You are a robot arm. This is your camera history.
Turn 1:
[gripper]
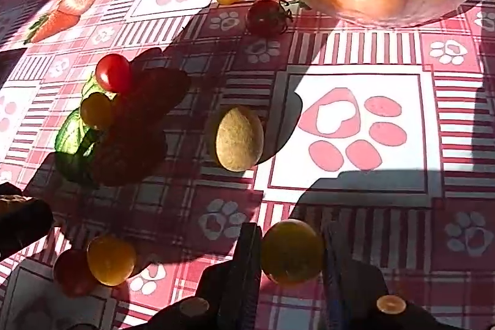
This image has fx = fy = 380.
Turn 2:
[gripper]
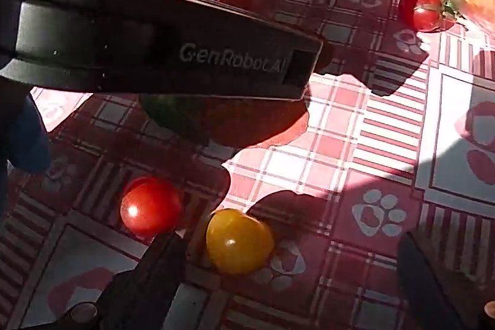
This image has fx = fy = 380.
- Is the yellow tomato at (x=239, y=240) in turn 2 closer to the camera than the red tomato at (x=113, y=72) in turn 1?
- Yes.
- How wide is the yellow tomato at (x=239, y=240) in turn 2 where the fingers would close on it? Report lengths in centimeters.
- ~2.2 centimeters.
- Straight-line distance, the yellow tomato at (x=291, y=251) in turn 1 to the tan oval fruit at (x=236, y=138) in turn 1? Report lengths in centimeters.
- ~5.7 centimeters.
